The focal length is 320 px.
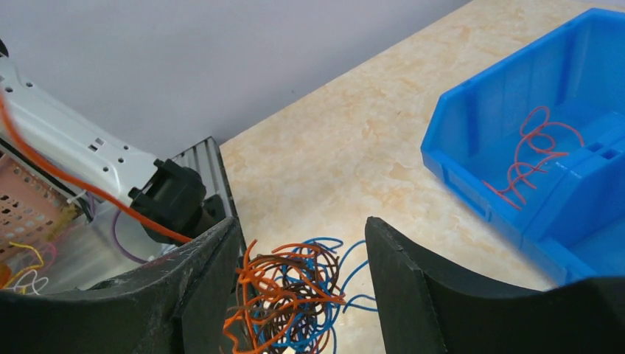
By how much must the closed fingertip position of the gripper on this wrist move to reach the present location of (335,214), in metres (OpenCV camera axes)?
(0.036, 0.028, 0.293)

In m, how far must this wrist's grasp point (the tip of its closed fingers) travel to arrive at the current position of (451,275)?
0.079

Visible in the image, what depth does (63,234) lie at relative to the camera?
658 mm

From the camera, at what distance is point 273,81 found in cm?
69.9

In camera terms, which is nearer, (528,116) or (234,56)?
(528,116)

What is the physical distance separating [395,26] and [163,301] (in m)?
0.787

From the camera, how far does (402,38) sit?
749mm

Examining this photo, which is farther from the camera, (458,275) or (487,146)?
(487,146)

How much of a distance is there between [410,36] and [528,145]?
464 mm

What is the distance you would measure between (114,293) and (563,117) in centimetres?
50.6

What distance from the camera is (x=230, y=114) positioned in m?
0.706

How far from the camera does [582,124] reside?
387 millimetres

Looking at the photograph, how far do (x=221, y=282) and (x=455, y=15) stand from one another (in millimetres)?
771

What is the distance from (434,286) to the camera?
0.072 metres

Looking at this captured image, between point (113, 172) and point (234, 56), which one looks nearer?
point (113, 172)

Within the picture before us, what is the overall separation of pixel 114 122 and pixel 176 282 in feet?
2.221

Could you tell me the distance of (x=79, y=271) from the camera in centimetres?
55.8

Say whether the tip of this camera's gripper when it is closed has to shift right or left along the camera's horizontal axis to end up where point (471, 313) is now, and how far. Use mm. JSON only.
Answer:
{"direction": "right", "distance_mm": 32}

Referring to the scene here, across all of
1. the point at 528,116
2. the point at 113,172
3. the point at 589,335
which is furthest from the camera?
the point at 528,116

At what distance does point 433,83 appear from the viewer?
1.814 ft

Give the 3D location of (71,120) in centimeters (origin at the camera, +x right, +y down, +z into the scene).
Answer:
(-26.7, -6.5, 34.9)

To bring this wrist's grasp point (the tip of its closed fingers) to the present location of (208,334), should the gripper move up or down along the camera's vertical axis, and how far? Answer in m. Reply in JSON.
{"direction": "down", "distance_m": 0.029}

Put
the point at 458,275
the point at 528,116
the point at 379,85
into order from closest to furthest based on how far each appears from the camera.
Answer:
the point at 458,275 → the point at 528,116 → the point at 379,85

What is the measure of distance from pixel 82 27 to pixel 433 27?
672mm

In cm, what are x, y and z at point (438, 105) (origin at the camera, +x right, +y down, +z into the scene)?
(14.0, -8.2, 35.5)

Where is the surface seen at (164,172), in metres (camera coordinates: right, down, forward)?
(-0.182, -0.009, 0.391)

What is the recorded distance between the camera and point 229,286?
12.8 cm
